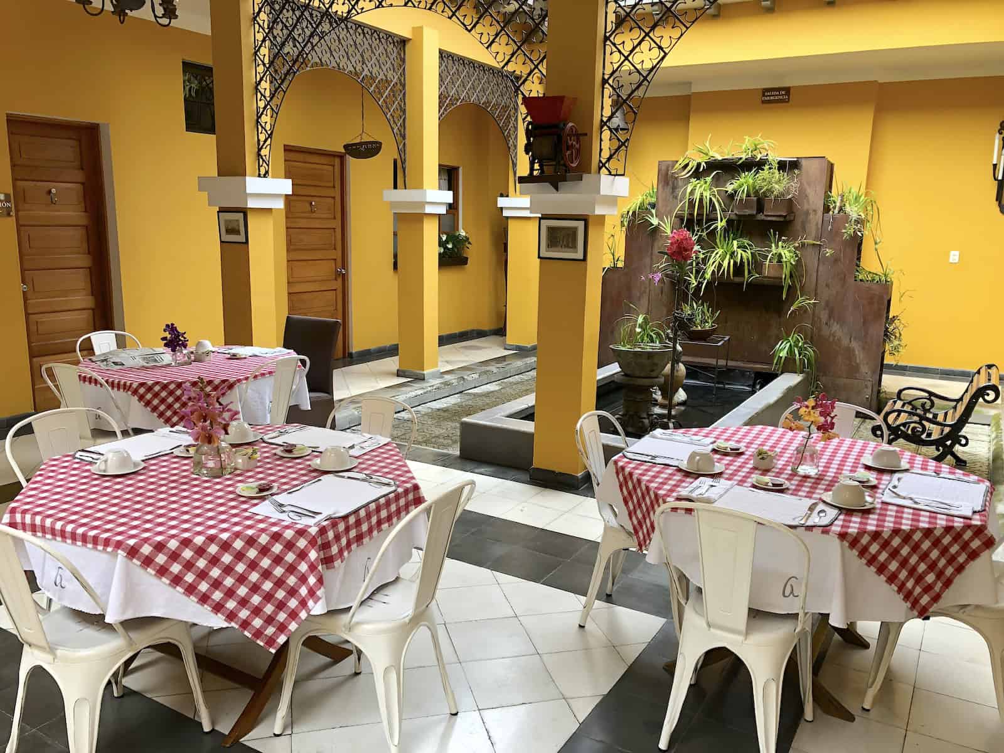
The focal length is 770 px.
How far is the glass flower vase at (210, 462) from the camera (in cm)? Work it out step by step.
Edge pixels: (192, 460), (233, 460)
Real span ≈ 13.5 cm
Apparent span = 233 - 192 = 41 px
Distance from the camera = focal length * real span / apparent span = 770 * 13.5 / 41 = 253.5 cm
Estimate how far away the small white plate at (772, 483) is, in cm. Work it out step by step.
Edge pixels: (751, 481), (789, 486)
Real span ≈ 12.5 cm
Apparent span = sqrt((789 - 751)^2 + (486 - 481)^2) = 38 px
Distance from the camera = focal length * real span / apparent span = 770 * 12.5 / 38 = 253.3 cm
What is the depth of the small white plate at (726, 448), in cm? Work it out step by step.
Edge pixels: (712, 446), (744, 450)
Real span ≈ 12.1 cm
Apparent span = sqrt((744 - 712)^2 + (450 - 446)^2) = 32 px
Distance from the camera = focal length * real span / apparent span = 770 * 12.1 / 32 = 291.2 cm
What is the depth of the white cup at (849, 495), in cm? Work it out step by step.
Edge pixels: (831, 494), (866, 494)
Real span ≈ 10.7 cm
Apparent span = 866 - 831 = 35 px
Distance from the camera = focal length * real span / apparent span = 770 * 10.7 / 35 = 235.4 cm
